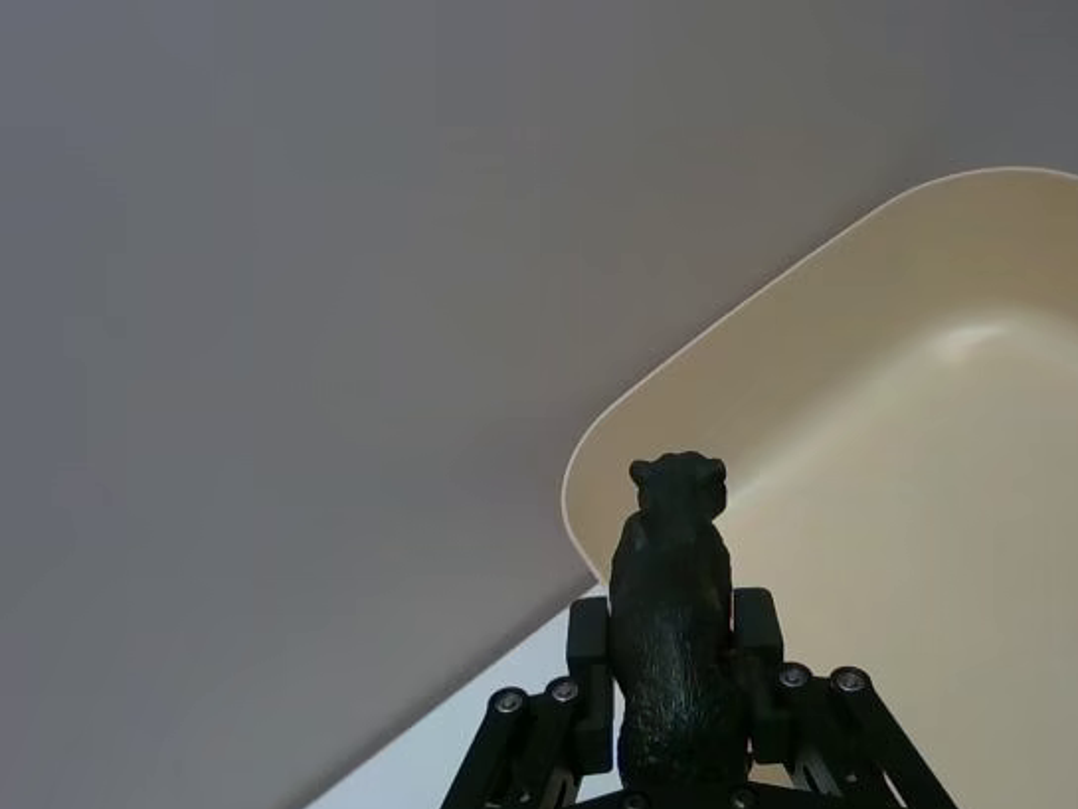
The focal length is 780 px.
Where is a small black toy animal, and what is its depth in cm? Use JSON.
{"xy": [683, 732], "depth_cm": 14.5}
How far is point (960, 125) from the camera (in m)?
0.344
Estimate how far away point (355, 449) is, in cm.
26.5
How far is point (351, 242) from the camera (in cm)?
23.1
